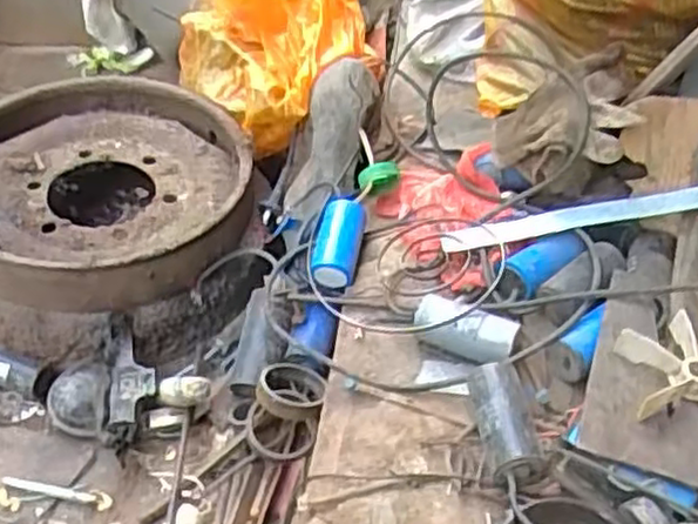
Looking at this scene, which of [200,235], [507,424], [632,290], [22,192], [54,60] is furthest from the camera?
[54,60]

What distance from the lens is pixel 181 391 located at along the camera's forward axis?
0.947 m

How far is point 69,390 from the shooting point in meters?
0.973

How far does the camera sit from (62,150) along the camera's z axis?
1.226 meters

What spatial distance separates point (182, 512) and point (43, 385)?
26.9cm

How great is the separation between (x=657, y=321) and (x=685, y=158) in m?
0.282

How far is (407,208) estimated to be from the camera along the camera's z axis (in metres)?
1.040

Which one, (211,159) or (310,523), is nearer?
(310,523)

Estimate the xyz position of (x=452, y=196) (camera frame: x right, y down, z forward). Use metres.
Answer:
(0.132, -0.083, 1.035)

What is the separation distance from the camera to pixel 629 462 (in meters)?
0.672

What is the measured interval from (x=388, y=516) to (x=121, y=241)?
0.547m

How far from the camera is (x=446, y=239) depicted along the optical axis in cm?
93.0

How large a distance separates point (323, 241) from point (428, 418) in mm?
296

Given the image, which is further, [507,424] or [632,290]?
[632,290]

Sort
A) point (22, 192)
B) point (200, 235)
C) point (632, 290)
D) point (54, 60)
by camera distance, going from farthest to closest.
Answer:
point (54, 60)
point (22, 192)
point (200, 235)
point (632, 290)

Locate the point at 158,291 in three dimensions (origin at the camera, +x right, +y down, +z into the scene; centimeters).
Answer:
(-23.8, 3.7, 102.7)

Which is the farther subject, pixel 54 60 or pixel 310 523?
pixel 54 60

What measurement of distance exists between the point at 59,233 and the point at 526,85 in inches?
25.83

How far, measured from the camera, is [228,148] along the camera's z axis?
3.957 ft

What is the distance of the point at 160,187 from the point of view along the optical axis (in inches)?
45.97

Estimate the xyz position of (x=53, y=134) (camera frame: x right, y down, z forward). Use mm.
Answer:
(-438, -189, 1220)

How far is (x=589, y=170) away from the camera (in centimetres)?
97.6

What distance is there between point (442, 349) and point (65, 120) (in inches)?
30.11
